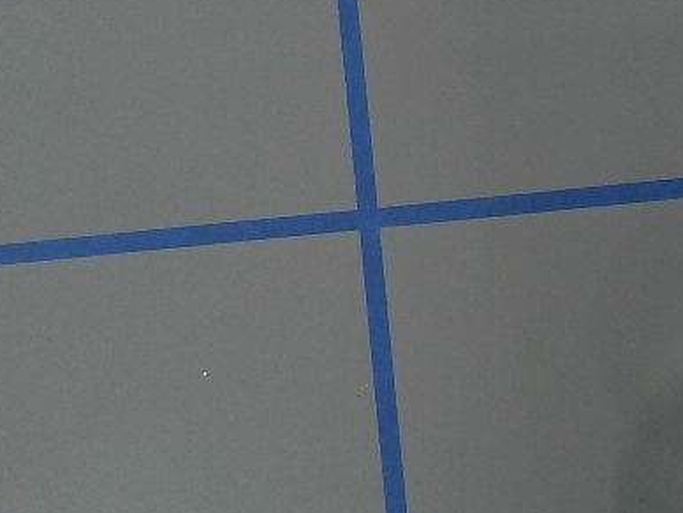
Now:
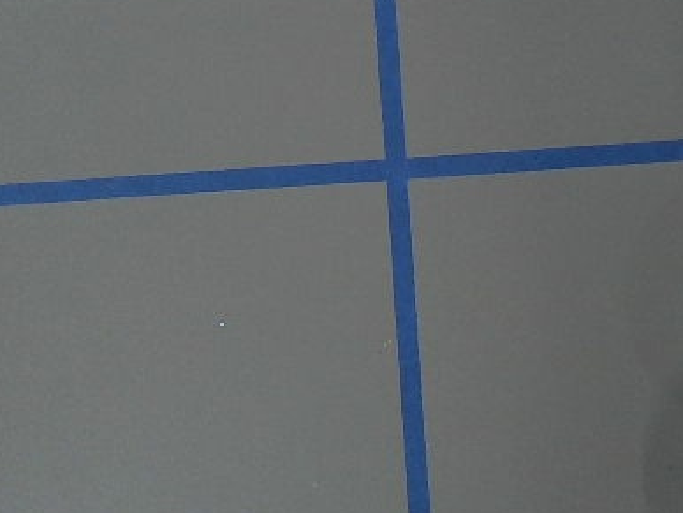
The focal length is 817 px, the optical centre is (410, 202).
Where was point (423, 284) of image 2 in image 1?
[397, 329]
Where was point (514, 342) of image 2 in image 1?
[487, 383]
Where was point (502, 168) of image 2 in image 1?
[470, 215]
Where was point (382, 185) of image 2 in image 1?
[356, 235]
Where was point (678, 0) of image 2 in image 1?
[632, 50]
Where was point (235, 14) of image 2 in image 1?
[210, 77]
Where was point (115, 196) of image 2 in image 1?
[99, 253]
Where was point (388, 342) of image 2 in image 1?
[365, 386]
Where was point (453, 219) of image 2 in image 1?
[424, 265]
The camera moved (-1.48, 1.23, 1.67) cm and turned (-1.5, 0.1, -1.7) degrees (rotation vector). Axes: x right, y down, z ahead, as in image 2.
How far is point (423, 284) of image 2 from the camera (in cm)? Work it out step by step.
In image 1: (397, 329)
Lens distortion: small
Without the rotation = (397, 329) rotated by (1.5, -0.1, 1.7) degrees = (392, 307)
Parallax in x = 392 - 423 = -31 px
Pixels from centre = 392 - 410 = -18 px
Depth = (focal length × move right - pixels from centre × move ahead) / parallax = (817 × (-1.48) - (-18) × 1.67) / (-31) = (-1209.16 - (-30.06)) / (-31) = -1179.1 / (-31) = 38.0 cm
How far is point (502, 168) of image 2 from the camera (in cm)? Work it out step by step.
In image 1: (470, 215)
Lens distortion: small
Without the rotation = (470, 215) rotated by (1.5, -0.1, 1.7) degrees = (468, 195)
Parallax in x = 468 - 502 = -34 px
Pixels from centre = 468 - 410 = 58 px
Depth = (focal length × move right - pixels from centre × move ahead) / parallax = (817 × (-1.48) - 58 × 1.67) / (-34) = (-1209.16 - 96.86) / (-34) = -1306.02 / (-34) = 38.4 cm
